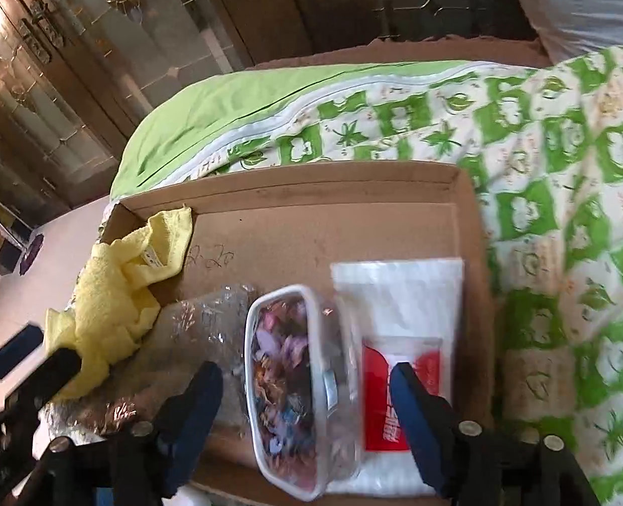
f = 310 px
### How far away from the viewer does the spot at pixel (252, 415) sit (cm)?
14 centimetres

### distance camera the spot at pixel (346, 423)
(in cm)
13 centimetres

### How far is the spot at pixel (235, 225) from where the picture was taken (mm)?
242 millimetres

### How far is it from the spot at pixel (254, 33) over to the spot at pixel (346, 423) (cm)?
96 centimetres

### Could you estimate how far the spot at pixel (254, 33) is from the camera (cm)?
73 centimetres

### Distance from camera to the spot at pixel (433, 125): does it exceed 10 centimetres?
Yes

